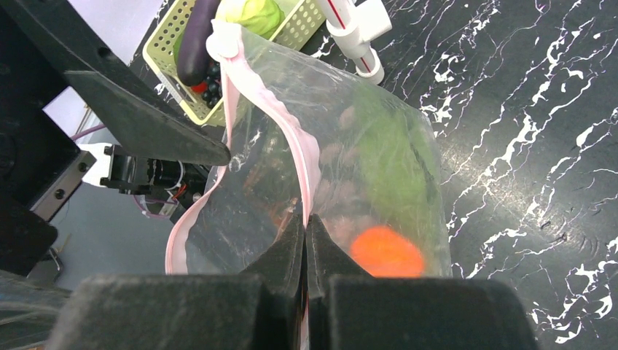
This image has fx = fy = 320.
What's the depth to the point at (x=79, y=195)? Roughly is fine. approximately 72 cm
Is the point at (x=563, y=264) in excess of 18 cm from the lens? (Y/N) Y
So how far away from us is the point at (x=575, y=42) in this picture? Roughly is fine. approximately 38 cm
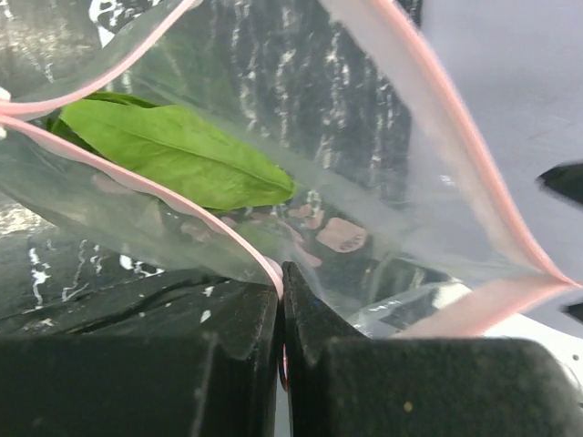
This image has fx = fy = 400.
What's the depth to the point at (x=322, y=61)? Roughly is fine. approximately 47 cm
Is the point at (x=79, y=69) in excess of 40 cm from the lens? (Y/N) N
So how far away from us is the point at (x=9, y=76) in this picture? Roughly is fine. approximately 24 cm
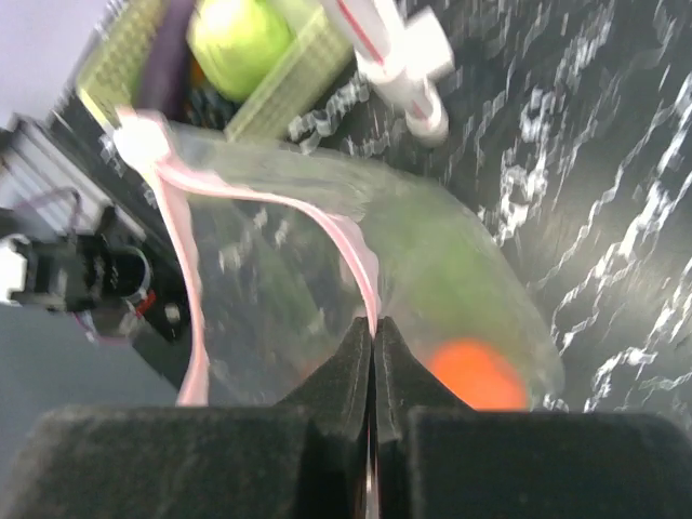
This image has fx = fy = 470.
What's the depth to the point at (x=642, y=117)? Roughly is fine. approximately 40 cm
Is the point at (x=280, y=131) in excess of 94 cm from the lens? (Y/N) N
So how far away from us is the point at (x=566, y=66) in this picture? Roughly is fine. approximately 42 cm
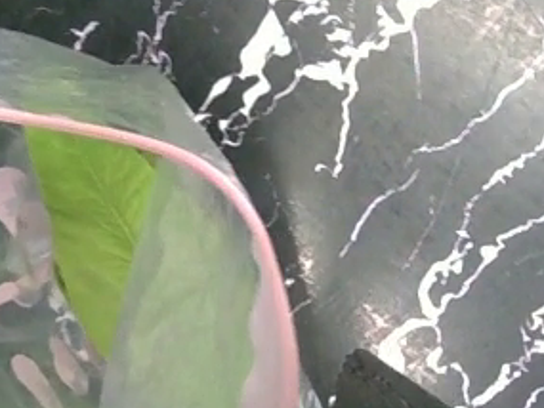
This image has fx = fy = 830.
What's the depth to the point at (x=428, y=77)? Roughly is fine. approximately 38 cm
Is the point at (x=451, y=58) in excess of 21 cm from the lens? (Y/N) Y
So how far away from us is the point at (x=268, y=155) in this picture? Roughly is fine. approximately 39 cm
